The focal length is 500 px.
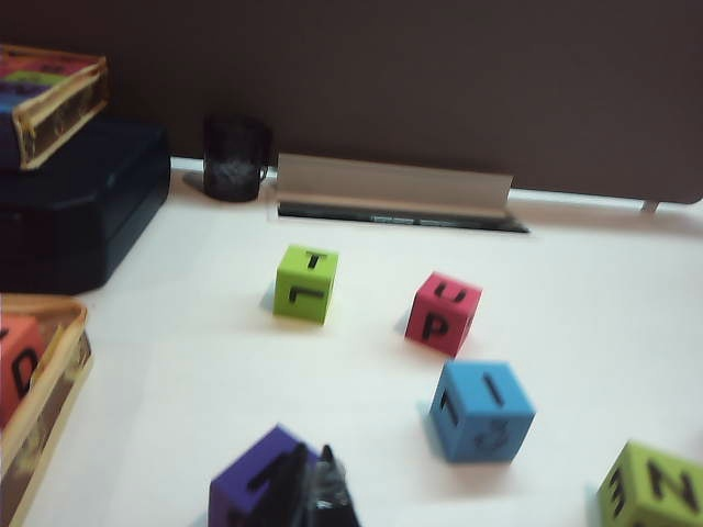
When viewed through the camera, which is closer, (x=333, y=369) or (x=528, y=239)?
(x=333, y=369)

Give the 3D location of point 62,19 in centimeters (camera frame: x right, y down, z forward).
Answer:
(-35.9, -29.5, 59.9)

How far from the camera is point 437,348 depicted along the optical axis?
0.458 meters

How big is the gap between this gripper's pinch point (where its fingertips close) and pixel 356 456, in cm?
26.6

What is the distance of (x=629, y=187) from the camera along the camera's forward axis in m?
0.872

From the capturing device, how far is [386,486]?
0.326 meters

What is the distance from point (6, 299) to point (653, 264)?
0.762 m

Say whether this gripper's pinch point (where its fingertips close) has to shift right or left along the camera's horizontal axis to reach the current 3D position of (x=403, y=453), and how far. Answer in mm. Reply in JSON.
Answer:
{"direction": "right", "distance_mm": 39}

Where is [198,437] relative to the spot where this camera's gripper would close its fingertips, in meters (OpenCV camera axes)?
(-0.100, 0.078, 0.241)

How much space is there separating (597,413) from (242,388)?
0.961ft

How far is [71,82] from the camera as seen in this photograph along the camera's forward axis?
1.751ft

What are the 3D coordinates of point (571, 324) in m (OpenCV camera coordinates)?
(0.227, 0.064, 0.538)

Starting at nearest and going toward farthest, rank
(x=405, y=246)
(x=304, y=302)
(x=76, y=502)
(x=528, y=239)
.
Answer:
(x=76, y=502) → (x=304, y=302) → (x=405, y=246) → (x=528, y=239)

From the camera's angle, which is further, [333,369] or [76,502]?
[333,369]

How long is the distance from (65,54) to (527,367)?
0.649 meters

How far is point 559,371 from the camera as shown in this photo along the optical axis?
46.2cm

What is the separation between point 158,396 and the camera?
36.1 centimetres

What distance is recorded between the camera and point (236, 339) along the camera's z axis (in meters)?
0.429

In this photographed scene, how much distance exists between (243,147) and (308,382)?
0.370 m

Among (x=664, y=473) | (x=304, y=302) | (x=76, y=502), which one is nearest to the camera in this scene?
(x=76, y=502)

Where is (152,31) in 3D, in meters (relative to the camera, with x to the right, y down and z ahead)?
(-0.259, -0.290, 0.621)

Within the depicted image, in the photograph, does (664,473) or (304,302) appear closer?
(664,473)

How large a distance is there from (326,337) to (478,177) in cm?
43.7

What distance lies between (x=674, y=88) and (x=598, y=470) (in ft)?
2.204

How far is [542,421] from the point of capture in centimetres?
40.2

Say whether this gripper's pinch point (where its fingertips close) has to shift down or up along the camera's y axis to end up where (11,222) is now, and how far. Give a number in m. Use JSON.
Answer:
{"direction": "up", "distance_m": 0.071}

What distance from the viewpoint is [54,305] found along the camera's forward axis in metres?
0.355
